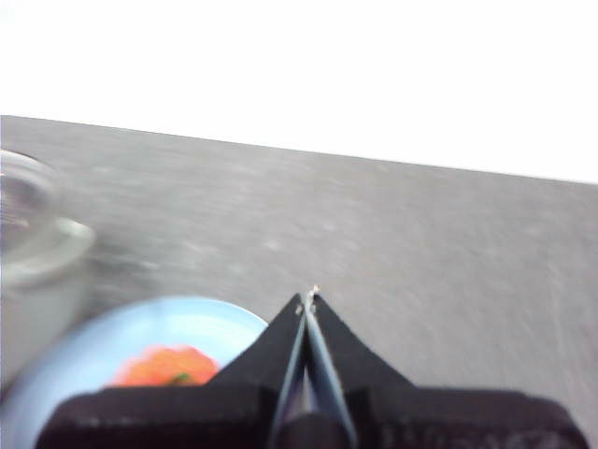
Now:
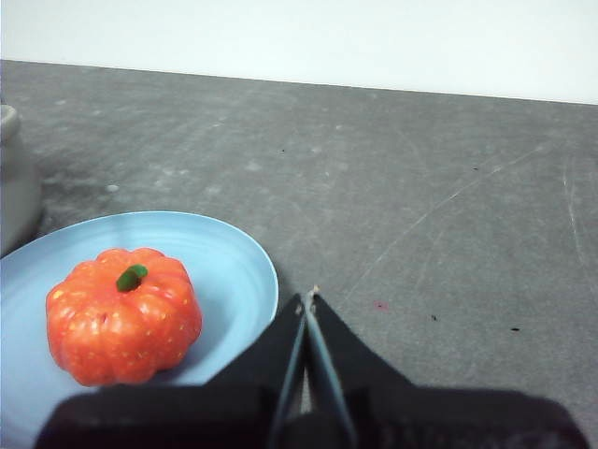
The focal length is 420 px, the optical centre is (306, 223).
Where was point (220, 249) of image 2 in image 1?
[244, 334]
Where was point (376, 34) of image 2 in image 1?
[385, 113]
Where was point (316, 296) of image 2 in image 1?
on the gripper
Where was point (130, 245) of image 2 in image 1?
[168, 328]
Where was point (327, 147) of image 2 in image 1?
[339, 224]
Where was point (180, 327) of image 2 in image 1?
hidden
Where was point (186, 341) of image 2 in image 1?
hidden
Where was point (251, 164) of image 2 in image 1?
[271, 242]
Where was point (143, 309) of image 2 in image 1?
hidden
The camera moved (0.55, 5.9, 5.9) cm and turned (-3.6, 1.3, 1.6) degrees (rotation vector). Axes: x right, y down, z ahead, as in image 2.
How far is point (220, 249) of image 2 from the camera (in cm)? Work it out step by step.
In image 1: (244, 334)
Lens distortion: small
Without the rotation = (244, 334) rotated by (3.6, -1.3, -1.6) degrees = (238, 308)
Shift in y = 308 − 249 = 59 px
Pixels from centre = 308 − 223 = 85 px
Depth = (focal length × move down − pixels from centre × move ahead) ÷ shift = (420 × 5.9 − 85 × 5.9) ÷ 59 = (2478 − 501.5) ÷ 59 = 1976.5 ÷ 59 = 33.5 cm
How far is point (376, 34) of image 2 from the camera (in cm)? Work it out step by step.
In image 1: (385, 113)
Lens distortion: small
Without the rotation = (385, 113) rotated by (3.6, -1.3, -1.6) degrees = (373, 83)
Shift in y = 83 − 34 = 49 px
Pixels from centre = 83 − 223 = -140 px
Depth = (focal length × move down − pixels from centre × move ahead) ÷ shift = (420 × 5.9 − (-140) × 5.9) ÷ 49 = (2478 − (-826)) ÷ 49 = 3304 ÷ 49 = 67.4 cm
